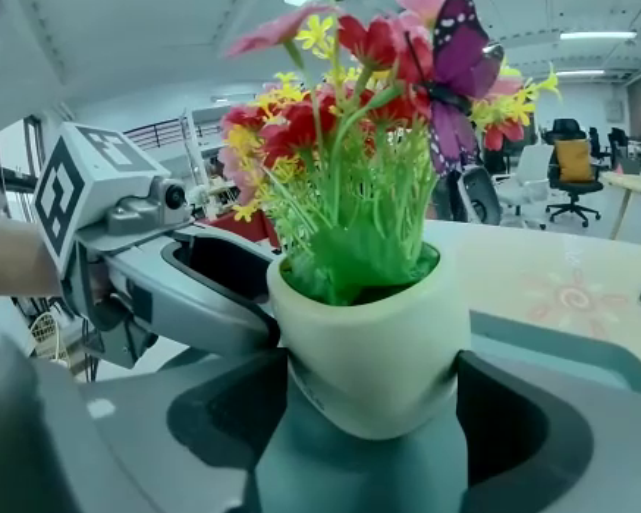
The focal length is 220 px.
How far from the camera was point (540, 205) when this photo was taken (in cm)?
185.3

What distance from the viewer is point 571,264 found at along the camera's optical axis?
0.157 metres

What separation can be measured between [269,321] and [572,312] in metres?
0.243

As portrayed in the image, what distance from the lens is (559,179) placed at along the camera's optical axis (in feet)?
4.743

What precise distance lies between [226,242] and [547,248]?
376mm

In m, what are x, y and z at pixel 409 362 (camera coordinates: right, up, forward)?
(0.034, -0.043, 0.079)

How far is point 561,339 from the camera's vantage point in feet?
0.317

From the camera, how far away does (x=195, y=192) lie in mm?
1579

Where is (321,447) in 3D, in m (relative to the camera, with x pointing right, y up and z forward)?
(-0.005, -0.118, 0.116)

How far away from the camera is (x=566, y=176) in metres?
1.368

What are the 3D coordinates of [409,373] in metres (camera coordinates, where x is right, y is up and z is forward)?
(0.035, -0.049, 0.081)

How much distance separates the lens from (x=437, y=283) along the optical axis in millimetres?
76

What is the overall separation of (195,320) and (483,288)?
0.248m

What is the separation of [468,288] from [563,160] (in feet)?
9.412

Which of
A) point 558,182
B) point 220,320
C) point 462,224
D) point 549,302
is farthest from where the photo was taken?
point 558,182

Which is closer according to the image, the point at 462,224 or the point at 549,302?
the point at 549,302

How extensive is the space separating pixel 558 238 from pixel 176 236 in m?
0.451

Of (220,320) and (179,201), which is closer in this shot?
(220,320)

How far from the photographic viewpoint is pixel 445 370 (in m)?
0.079

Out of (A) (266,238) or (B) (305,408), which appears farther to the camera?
(A) (266,238)

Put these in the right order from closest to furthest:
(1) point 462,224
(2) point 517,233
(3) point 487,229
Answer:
(2) point 517,233
(3) point 487,229
(1) point 462,224

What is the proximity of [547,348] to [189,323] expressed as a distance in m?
0.229

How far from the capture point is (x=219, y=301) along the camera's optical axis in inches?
4.36
